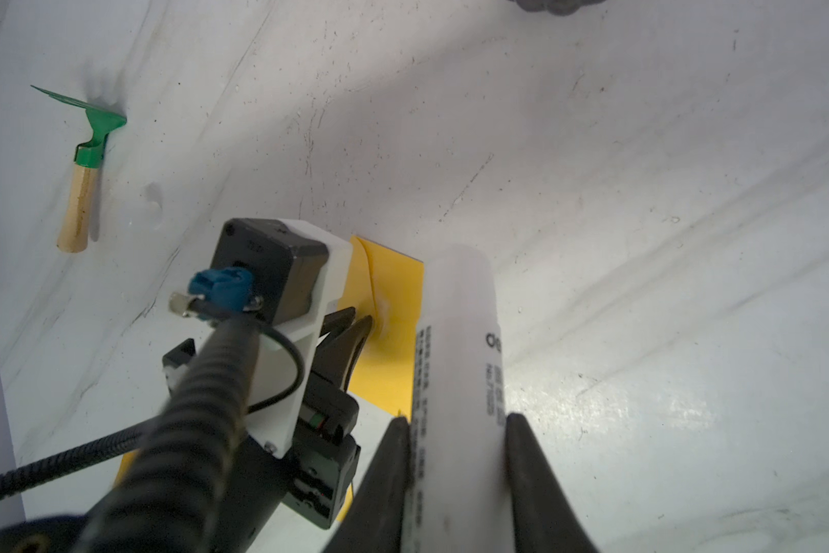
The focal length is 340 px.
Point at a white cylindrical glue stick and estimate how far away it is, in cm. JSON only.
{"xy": [458, 496], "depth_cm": 6.8}
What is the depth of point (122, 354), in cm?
38.2
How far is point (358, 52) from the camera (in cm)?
24.9
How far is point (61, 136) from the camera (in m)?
0.40
